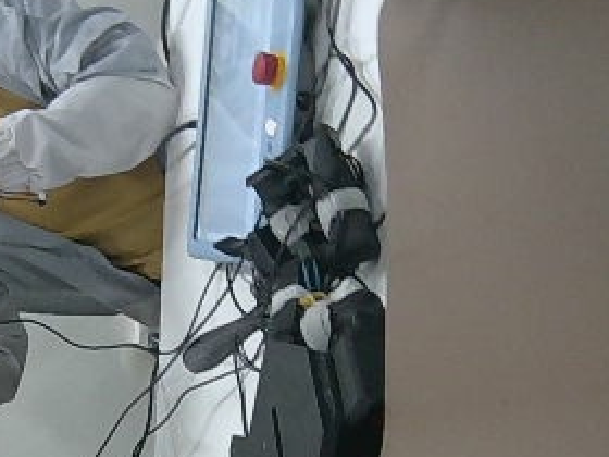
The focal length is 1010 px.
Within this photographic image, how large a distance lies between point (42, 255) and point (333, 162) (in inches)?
30.46

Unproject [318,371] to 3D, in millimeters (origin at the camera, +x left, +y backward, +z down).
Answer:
(-9, -618, 87)

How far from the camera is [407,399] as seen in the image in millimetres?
560

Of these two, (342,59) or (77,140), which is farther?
(77,140)

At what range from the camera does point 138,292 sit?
5.132 feet

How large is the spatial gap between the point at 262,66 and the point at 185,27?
0.397m

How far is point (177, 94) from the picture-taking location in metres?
1.287

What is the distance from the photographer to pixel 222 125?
1.064m

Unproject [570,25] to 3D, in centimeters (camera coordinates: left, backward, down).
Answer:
(-12.0, -49.1, -9.1)

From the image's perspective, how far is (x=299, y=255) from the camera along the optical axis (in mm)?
807

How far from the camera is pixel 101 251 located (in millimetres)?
1513

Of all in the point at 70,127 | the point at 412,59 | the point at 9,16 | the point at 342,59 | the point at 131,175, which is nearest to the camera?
the point at 412,59

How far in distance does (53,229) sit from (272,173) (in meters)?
0.697

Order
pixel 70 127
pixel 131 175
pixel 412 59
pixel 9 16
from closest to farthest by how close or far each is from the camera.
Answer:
pixel 412 59 → pixel 70 127 → pixel 9 16 → pixel 131 175

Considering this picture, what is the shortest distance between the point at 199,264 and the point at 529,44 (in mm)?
682

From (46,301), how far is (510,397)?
1.176 meters

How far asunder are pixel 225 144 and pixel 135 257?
525mm

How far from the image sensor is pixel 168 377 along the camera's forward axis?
47.31 inches

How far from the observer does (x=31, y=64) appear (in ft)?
4.253

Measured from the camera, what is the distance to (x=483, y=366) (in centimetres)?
50.7

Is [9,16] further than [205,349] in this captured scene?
Yes

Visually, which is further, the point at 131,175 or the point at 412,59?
the point at 131,175

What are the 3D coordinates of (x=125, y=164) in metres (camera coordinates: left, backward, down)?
(0.222, -1.255, -0.080)
